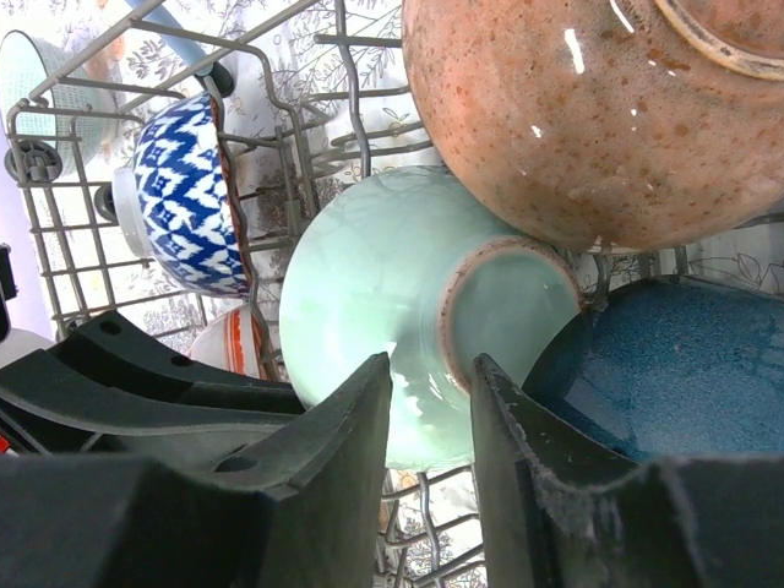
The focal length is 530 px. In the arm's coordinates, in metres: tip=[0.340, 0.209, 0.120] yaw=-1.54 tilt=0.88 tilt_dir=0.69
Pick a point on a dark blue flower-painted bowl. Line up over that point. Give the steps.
Dark blue flower-painted bowl: pixel (702, 368)
Where the gripper would land: (439, 360)
Error right in the picture: about 0.066 m
Error up in the picture: about 0.008 m
Picture right, in the arm's axes = (cos(yaw), sin(yaw)) = (cos(-1.54), sin(-1.54)) = (0.031, -1.000)
Picture up, in the arm's axes = (-sin(yaw), cos(yaw)) = (1.000, 0.031)
Move = error right * picture right + error up * picture up = 0.066 * (0.031, -1.000) + 0.008 * (1.000, 0.031) = (0.010, -0.066) m
New position = tip + move = (0.340, 0.209) + (0.010, -0.066) = (0.350, 0.143) m
Length of the move = sqrt(0.010^2 + (-0.066)^2) = 0.067 m
Lined up to begin with (within 0.02 m)? 0.067 >= 0.02, so no
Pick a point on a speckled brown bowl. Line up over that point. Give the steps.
Speckled brown bowl: pixel (633, 116)
Where the gripper would land: (439, 360)
Error right in the picture: about 0.051 m
Error up in the picture: about 0.063 m
Picture right, in the arm's axes = (cos(yaw), sin(yaw)) = (cos(-1.54), sin(-1.54)) = (0.031, -1.000)
Picture up, in the arm's axes = (-sin(yaw), cos(yaw)) = (1.000, 0.031)
Move = error right * picture right + error up * picture up = 0.051 * (0.031, -1.000) + 0.063 * (1.000, 0.031) = (0.065, -0.049) m
New position = tip + move = (0.340, 0.209) + (0.065, -0.049) = (0.405, 0.160) m
Length of the move = sqrt(0.065^2 + (-0.049)^2) = 0.081 m
Lined up to begin with (within 0.02 m)? 0.081 >= 0.02, so no
